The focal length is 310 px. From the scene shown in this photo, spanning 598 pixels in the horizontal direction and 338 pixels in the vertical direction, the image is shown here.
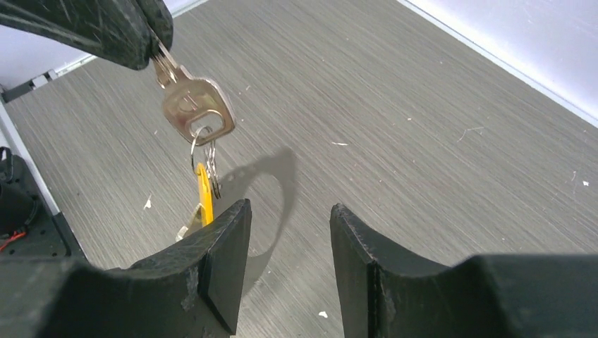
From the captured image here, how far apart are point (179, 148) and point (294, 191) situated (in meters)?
0.192

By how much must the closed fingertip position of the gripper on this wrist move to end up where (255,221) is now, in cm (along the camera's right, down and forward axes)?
(-5.1, 4.9, 26.8)

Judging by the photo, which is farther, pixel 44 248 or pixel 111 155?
pixel 111 155

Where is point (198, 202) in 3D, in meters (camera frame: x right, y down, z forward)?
(-0.136, 0.042, 0.429)

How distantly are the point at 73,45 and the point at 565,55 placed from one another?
0.651m

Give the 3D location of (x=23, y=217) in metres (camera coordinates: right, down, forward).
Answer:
(-0.359, 0.059, 0.398)

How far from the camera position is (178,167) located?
45.4 centimetres

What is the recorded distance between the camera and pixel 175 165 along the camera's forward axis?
1.495ft

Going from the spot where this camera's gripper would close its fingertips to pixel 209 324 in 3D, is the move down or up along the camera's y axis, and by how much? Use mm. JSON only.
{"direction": "down", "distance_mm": 22}

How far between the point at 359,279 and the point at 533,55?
62.7 cm

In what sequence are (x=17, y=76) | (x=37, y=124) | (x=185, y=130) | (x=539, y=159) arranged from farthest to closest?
(x=17, y=76) > (x=37, y=124) > (x=539, y=159) > (x=185, y=130)

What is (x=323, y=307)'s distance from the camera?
0.369 meters

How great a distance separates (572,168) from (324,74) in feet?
1.332

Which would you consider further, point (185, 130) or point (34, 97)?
point (34, 97)

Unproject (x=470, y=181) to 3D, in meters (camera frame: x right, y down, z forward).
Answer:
(0.255, 0.012, 0.441)

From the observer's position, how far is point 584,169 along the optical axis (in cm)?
44.8

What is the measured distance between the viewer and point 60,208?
1.405ft

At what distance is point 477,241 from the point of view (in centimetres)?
40.3

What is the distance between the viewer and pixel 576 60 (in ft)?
1.560

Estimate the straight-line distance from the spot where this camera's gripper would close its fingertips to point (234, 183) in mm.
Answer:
305

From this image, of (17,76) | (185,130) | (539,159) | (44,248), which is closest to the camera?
(185,130)

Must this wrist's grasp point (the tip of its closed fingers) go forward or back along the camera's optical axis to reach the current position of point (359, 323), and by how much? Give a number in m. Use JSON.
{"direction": "back", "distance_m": 0.065}

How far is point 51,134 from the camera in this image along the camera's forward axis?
0.483 m

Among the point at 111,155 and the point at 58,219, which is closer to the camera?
the point at 58,219

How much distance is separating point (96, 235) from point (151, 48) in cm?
41.1

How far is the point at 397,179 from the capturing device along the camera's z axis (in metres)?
0.444

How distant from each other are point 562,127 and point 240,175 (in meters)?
0.512
